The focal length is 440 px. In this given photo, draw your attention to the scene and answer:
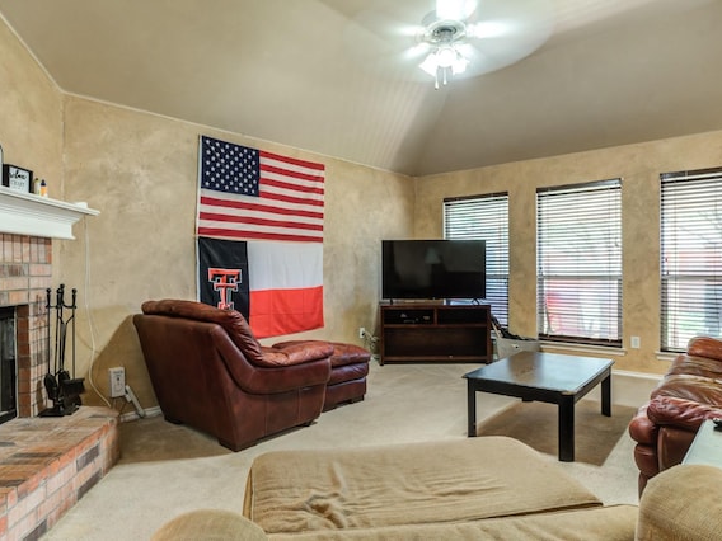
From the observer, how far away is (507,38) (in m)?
3.70

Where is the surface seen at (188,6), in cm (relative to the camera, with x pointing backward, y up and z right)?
(-287, 177, -116)

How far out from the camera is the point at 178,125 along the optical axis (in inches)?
142

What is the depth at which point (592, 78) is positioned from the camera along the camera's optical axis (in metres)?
4.18

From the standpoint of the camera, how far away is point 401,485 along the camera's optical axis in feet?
4.38

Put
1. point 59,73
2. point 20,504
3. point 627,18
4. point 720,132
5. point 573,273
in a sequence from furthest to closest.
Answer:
point 573,273
point 720,132
point 627,18
point 59,73
point 20,504

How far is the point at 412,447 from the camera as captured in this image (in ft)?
5.36

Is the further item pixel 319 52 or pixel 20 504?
pixel 319 52

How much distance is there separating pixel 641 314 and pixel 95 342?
16.8 feet

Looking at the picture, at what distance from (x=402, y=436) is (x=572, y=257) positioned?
3.33 metres

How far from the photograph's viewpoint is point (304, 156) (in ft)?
15.5

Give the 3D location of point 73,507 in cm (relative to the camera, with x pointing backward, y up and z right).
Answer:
(-204, -114, -139)

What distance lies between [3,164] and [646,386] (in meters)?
5.39

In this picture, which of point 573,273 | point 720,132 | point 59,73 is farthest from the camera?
point 573,273

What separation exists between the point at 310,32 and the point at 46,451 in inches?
129

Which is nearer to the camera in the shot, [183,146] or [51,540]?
[51,540]

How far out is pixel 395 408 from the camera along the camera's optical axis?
357cm

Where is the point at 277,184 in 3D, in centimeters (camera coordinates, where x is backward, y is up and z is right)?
(-442, 88, -85)

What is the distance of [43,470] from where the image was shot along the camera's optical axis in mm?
1844

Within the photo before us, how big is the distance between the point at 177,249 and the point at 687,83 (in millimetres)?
4710

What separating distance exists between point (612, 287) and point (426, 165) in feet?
8.75

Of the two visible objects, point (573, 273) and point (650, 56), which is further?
point (573, 273)

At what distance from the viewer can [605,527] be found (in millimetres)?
995
